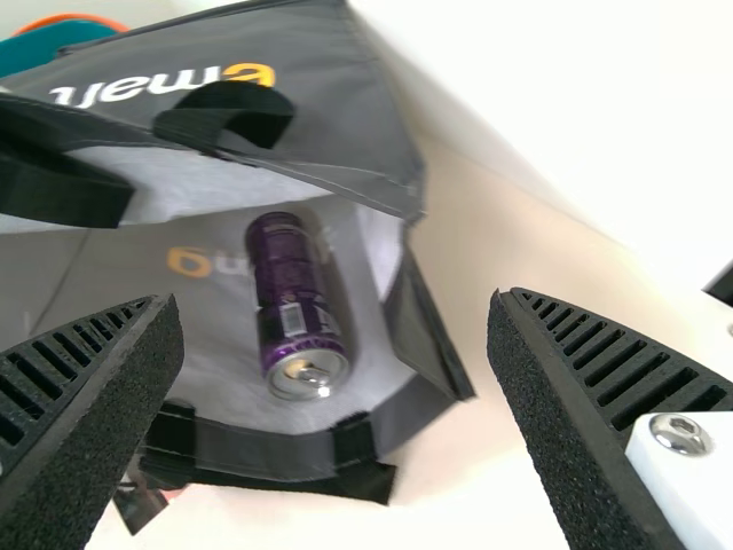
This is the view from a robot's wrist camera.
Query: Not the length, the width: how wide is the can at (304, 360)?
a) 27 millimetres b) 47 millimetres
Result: b)
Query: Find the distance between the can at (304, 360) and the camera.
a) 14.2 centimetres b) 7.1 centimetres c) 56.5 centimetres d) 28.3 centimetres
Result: d)
